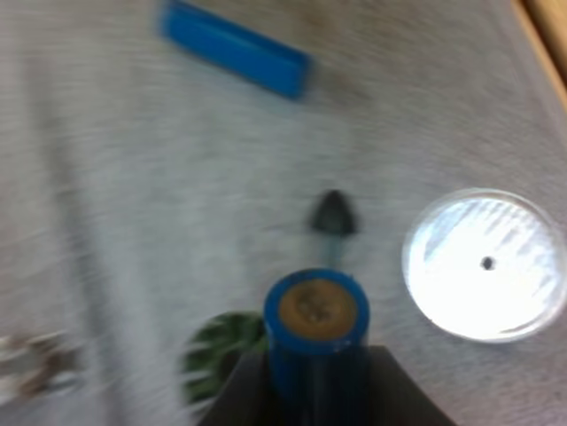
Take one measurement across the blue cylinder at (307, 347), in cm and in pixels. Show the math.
True size ≈ 1.4 cm
Edge pixels: (269, 347), (364, 347)
Size in the image = 364 - 269 = 95 px
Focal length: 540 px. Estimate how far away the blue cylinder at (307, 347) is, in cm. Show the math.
Distance from the camera = focal length * true size / size in the image = 540 * 1.4 / 95 = 8.0 cm
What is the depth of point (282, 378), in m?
0.082
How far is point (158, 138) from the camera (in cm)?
22.3
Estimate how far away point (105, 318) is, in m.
0.215
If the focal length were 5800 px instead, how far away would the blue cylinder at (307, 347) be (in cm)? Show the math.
Distance from the camera = focal length * true size / size in the image = 5800 * 1.4 / 95 = 85.5 cm
